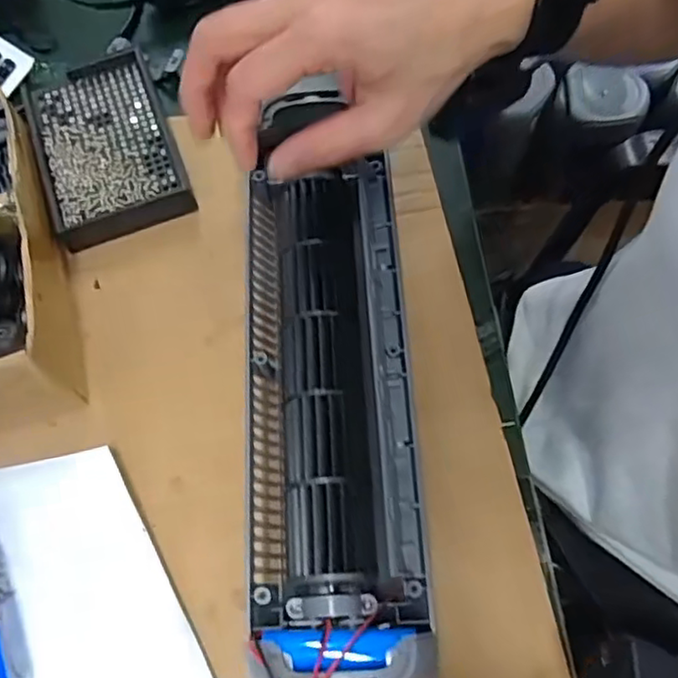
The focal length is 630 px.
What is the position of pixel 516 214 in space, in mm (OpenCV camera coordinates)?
(182, -126, 660)

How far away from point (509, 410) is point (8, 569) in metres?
0.291

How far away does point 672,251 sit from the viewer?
10.58 inches

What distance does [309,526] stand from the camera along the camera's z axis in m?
0.290

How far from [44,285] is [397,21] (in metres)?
0.265

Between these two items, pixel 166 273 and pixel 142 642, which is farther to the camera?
pixel 166 273

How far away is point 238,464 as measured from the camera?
35.7 cm

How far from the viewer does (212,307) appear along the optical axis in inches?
15.81

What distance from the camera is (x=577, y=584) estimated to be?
1.226ft

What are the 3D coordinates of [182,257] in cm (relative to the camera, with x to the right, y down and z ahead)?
(-10.4, -5.3, 42.0)

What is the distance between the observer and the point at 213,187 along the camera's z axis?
43.3 centimetres

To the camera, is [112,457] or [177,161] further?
[177,161]

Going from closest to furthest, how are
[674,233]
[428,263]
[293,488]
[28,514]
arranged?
1. [674,233]
2. [293,488]
3. [28,514]
4. [428,263]

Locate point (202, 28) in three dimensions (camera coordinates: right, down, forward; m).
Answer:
(-0.061, -0.137, 0.286)

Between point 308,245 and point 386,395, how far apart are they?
0.098m

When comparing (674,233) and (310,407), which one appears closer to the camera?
(674,233)

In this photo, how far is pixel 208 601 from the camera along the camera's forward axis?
33.1 cm

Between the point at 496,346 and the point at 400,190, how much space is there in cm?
12.5

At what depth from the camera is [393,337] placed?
33.1 cm

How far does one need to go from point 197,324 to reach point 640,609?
1.023 ft

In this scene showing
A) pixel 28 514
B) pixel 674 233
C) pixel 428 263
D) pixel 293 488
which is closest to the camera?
pixel 674 233

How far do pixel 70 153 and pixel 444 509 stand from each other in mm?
335

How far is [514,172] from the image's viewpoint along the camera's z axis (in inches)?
24.40
